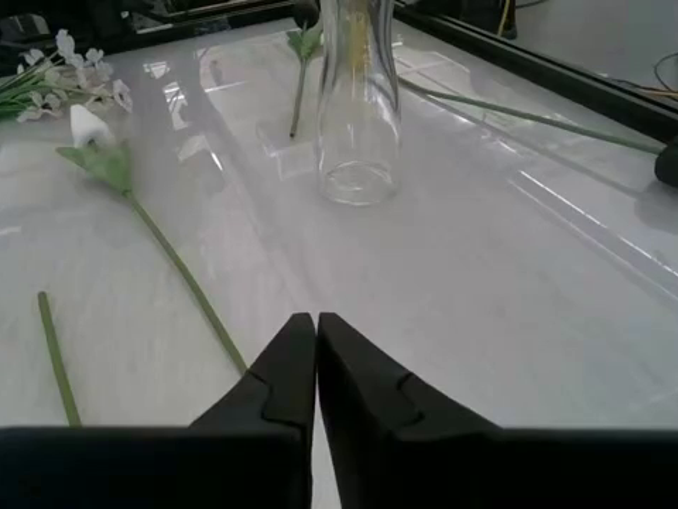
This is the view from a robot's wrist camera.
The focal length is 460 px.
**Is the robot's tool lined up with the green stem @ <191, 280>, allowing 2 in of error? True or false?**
false

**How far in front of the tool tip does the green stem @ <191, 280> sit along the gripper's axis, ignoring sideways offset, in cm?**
Something like 14.9 cm.

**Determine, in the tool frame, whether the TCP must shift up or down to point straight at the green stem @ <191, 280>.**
The gripper should go down.

